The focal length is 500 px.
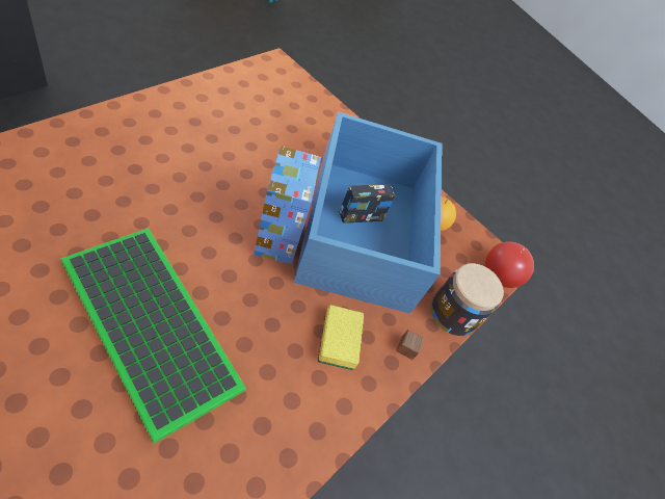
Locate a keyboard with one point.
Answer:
(153, 333)

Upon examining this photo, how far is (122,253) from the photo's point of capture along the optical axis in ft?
2.414

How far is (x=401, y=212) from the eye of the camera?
3.111 feet

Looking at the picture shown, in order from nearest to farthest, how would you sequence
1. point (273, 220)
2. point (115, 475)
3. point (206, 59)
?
1. point (115, 475)
2. point (273, 220)
3. point (206, 59)

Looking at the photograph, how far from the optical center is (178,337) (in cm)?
68.2

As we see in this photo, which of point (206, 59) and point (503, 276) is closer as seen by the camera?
point (503, 276)

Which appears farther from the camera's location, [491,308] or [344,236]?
[344,236]

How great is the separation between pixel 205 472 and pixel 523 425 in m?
1.438

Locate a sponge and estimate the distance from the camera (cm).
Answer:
[341, 338], 73.1 cm

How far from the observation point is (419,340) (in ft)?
2.494

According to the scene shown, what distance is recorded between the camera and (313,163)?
74.2cm

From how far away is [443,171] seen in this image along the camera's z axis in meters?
2.439

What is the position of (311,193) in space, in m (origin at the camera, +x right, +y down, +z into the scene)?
(-0.030, -0.079, 0.705)

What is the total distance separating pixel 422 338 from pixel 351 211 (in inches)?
9.97

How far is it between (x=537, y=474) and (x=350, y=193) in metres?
1.327

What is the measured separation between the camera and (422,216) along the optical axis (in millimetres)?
870

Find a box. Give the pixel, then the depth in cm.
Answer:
(366, 203), 86.2 cm

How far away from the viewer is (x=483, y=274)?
0.777 metres

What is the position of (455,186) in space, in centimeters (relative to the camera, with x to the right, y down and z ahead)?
(59.5, -30.4, 239.4)

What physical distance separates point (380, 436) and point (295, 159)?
114.3cm
